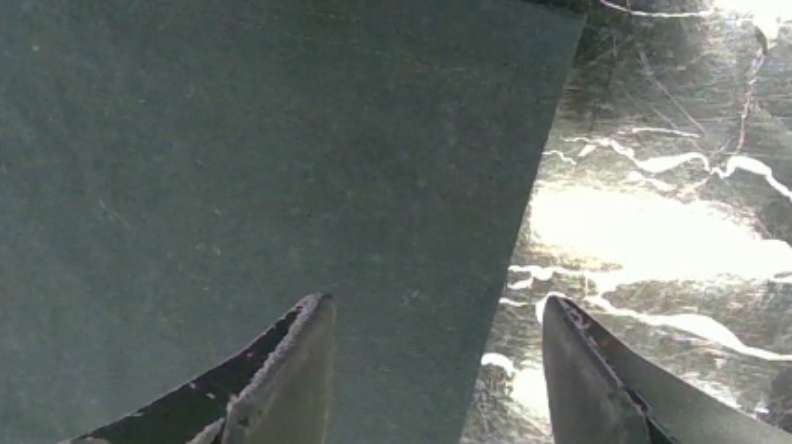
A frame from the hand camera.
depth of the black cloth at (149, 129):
20.3 cm.
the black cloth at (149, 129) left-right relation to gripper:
Left.
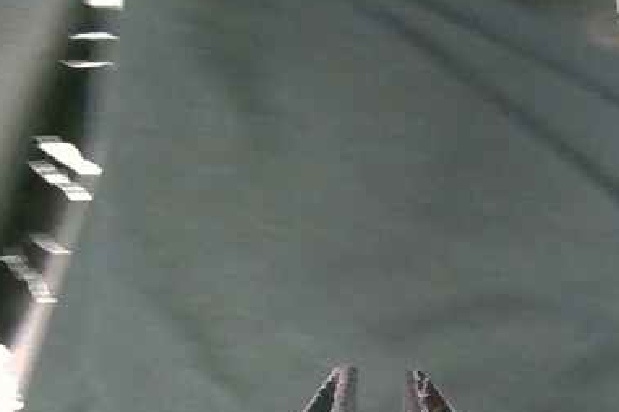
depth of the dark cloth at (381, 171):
17.8 cm.
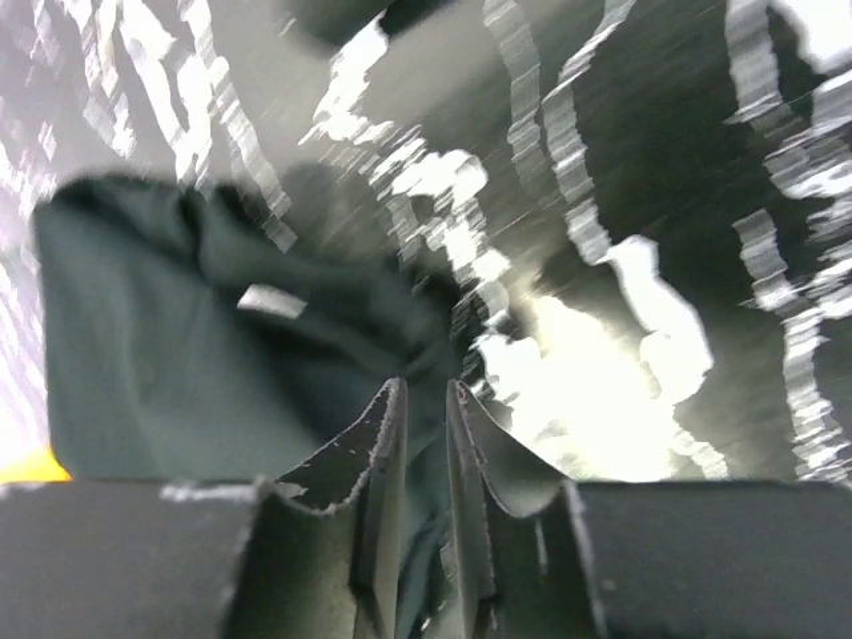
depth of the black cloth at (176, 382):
24.9 cm.
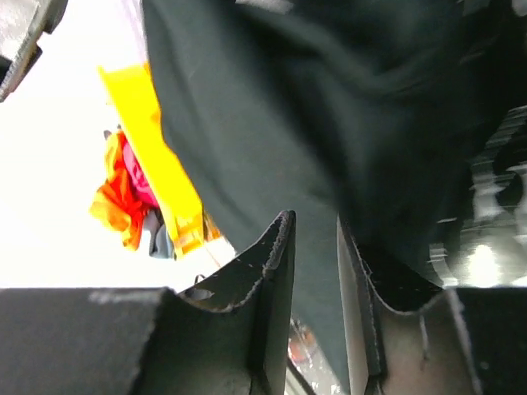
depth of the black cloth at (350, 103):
12.2 cm.
